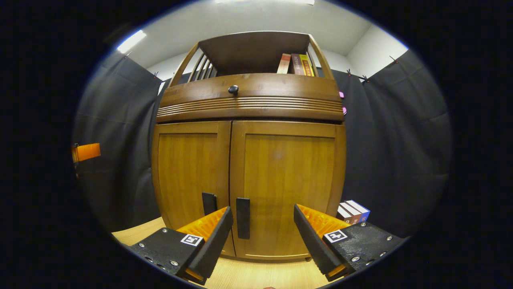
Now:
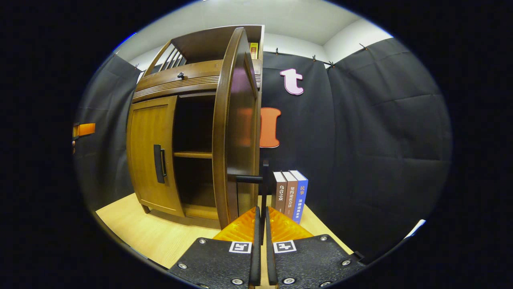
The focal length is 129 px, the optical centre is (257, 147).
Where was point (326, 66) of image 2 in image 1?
[361, 80]
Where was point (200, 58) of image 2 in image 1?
[236, 69]
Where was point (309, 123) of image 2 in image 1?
[355, 146]
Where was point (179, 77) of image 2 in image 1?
[231, 93]
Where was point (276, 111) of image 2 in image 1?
hidden
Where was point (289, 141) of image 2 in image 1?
hidden
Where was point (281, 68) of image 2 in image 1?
hidden
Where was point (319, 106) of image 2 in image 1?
[362, 128]
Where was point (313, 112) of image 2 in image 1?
[358, 134]
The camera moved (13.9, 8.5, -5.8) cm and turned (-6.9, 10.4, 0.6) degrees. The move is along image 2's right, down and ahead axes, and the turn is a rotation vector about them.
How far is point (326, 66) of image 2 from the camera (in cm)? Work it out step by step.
Same point in image 1: (361, 80)
Lens distortion: too large to triangulate
Estimated depth ≈ 84.7 cm
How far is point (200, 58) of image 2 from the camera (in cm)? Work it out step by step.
Same point in image 1: (236, 69)
Lens distortion: too large to triangulate
Estimated depth ≈ 66.4 cm
